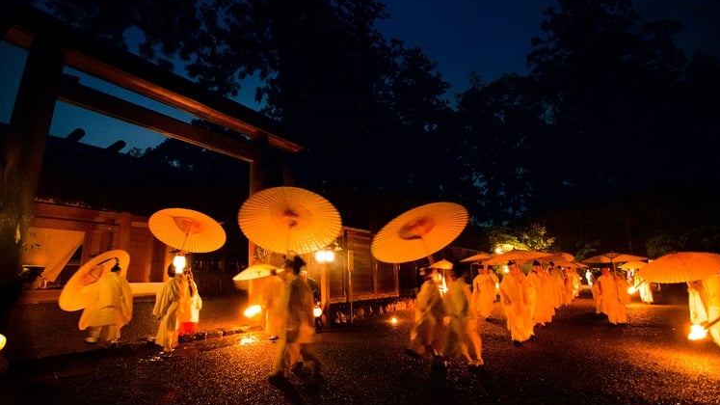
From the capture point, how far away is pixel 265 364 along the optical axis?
20.7 feet

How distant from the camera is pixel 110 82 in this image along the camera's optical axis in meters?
7.40

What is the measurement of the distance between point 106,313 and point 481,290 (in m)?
10.7

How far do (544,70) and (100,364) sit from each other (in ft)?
111

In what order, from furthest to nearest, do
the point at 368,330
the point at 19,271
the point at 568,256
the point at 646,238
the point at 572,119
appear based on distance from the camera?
the point at 572,119
the point at 646,238
the point at 568,256
the point at 368,330
the point at 19,271

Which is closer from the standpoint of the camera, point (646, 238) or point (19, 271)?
point (19, 271)

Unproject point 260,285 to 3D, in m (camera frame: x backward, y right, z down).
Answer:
(-9.18, -2.52, 2.12)

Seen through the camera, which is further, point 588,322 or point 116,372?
point 588,322

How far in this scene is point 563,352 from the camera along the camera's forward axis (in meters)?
7.24

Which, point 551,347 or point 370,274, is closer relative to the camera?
point 551,347

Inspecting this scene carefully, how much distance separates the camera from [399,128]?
78.4 feet

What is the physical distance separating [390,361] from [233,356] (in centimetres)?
302

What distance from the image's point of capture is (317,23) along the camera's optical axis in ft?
69.3

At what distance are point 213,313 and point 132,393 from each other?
759cm

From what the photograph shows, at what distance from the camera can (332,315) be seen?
1136 cm

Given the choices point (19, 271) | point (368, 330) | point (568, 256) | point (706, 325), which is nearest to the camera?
point (19, 271)

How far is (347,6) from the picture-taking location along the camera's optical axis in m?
22.0

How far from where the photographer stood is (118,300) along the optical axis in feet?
24.9

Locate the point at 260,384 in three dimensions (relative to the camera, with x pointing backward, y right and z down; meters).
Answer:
(-5.13, -1.41, 2.59)

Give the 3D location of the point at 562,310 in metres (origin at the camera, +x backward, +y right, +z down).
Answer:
(-15.25, 8.54, 4.54)

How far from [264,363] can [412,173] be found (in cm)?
1961

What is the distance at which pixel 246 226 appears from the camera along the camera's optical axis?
534cm

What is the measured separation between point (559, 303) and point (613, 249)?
413 inches
